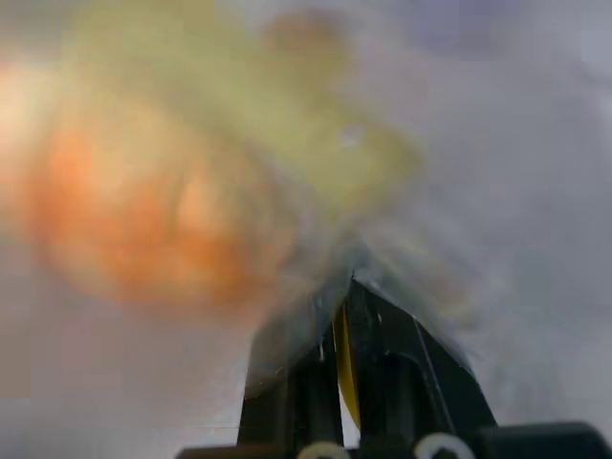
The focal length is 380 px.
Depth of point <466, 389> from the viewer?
0.062 m.
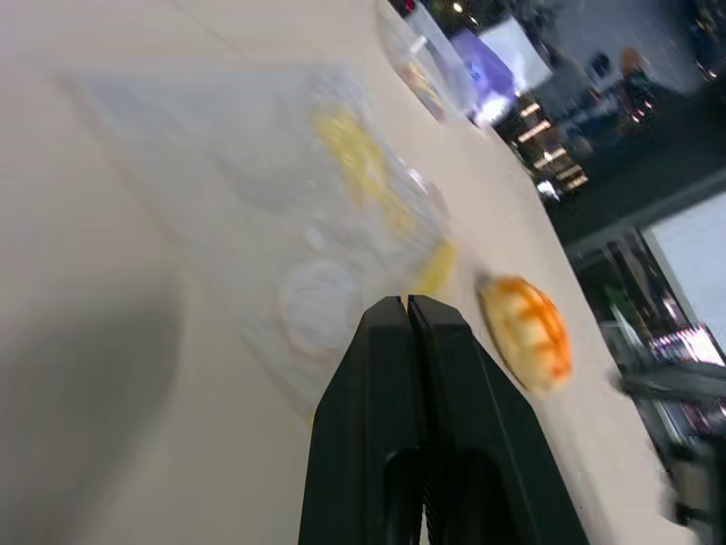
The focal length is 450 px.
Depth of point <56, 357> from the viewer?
0.102 m.
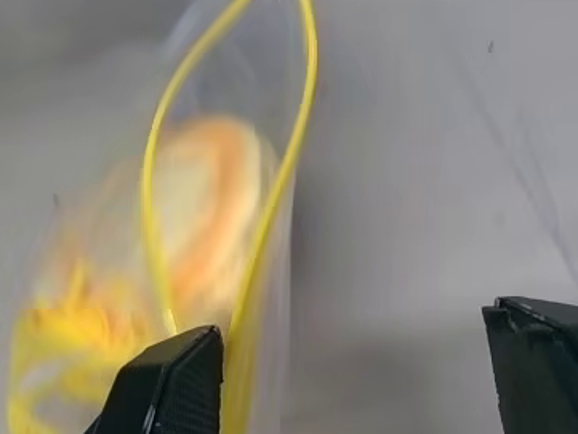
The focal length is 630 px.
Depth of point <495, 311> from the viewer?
0.099 m.
